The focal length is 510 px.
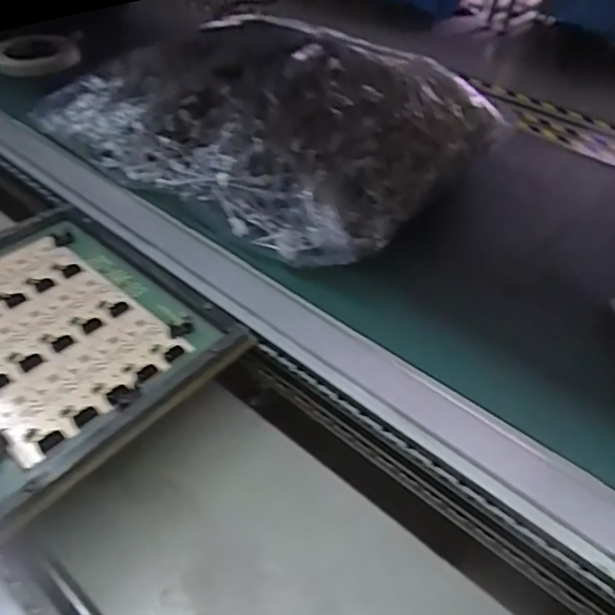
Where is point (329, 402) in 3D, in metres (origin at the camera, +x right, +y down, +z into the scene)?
(0.016, 0.070, 0.376)

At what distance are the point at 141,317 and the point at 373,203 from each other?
22.6 cm

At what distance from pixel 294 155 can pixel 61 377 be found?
0.276 metres

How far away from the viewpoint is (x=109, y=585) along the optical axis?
1.159 ft

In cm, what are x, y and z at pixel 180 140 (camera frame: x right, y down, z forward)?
(-13.5, -17.8, 54.7)

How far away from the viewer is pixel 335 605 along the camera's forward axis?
1.200ft

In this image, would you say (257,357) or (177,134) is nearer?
(257,357)

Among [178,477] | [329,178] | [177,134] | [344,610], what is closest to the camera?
[344,610]

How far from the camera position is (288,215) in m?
0.476

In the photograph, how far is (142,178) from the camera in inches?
21.13

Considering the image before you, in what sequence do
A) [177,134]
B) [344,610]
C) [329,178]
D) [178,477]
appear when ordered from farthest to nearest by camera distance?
[177,134] → [329,178] → [178,477] → [344,610]

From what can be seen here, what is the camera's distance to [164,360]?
0.374m

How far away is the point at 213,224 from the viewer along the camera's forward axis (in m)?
0.502

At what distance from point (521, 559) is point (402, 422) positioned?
11.0 centimetres

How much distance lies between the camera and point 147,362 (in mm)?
373

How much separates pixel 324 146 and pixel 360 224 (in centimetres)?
7.6

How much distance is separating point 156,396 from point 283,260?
0.169 m

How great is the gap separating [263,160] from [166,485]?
0.980ft

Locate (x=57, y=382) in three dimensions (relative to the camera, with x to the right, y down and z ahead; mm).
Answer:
(-172, 52, 354)

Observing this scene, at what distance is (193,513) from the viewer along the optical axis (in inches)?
15.81

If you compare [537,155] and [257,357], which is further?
[537,155]

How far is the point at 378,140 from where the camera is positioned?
46.3 centimetres

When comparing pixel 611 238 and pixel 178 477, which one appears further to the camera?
pixel 611 238
